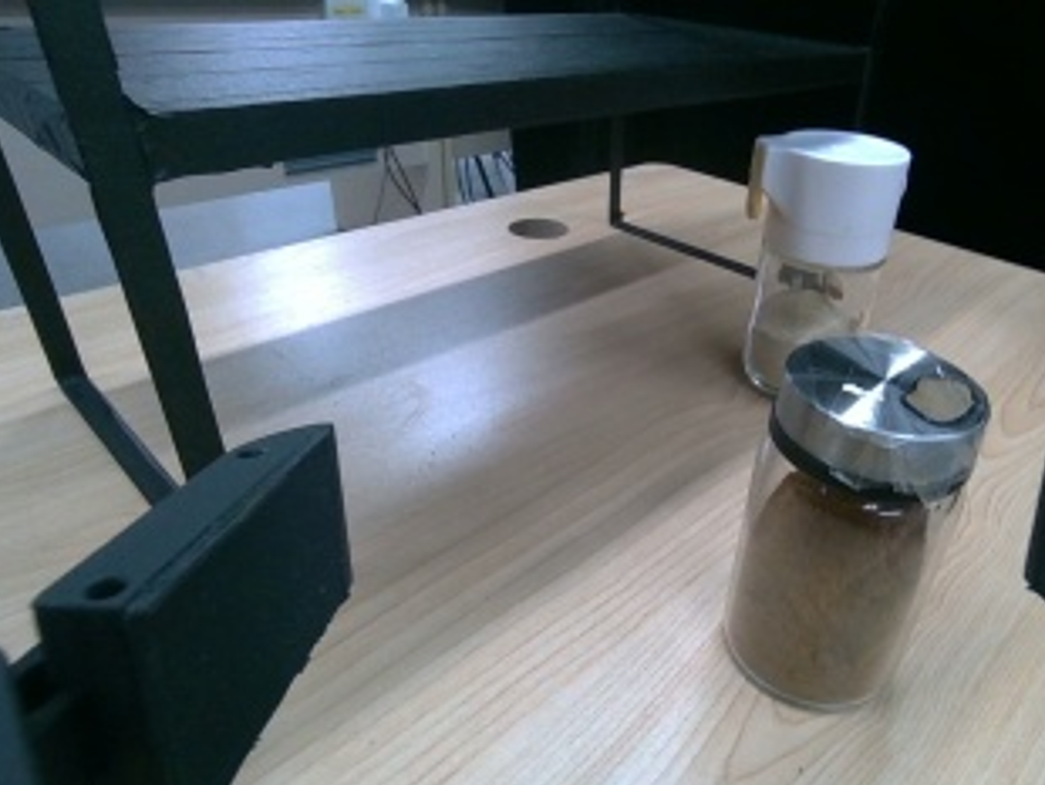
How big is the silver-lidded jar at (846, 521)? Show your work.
Actual span ≈ 14.2 cm
Edge pixels: (790, 702), (902, 342)
Span in pixels = √((902 - 790)² + (702 - 342)²) = 377 px
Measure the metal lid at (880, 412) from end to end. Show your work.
Actual span ≈ 5.9 cm
Edge pixels: (784, 385), (978, 440)
Span in pixels = √((978 - 784)² + (440 - 385)²) = 202 px
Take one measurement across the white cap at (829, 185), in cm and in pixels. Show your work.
Actual span ≈ 7.5 cm
Edge pixels: (829, 133), (829, 264)
Span in pixels = 264 - 133 = 131 px
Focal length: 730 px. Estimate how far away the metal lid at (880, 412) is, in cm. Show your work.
Depth = focal length · actual span / span in pixels = 730 · 5.9 / 202 = 21.3 cm
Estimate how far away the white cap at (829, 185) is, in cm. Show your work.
Depth = focal length · actual span / span in pixels = 730 · 7.5 / 131 = 41.8 cm
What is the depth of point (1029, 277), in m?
0.738
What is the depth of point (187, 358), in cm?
24.6
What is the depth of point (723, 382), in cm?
50.7
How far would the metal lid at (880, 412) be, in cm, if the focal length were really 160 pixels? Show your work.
Depth = focal length · actual span / span in pixels = 160 · 5.9 / 202 = 4.7 cm
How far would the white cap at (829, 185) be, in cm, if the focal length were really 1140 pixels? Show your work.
Depth = focal length · actual span / span in pixels = 1140 · 7.5 / 131 = 65.3 cm
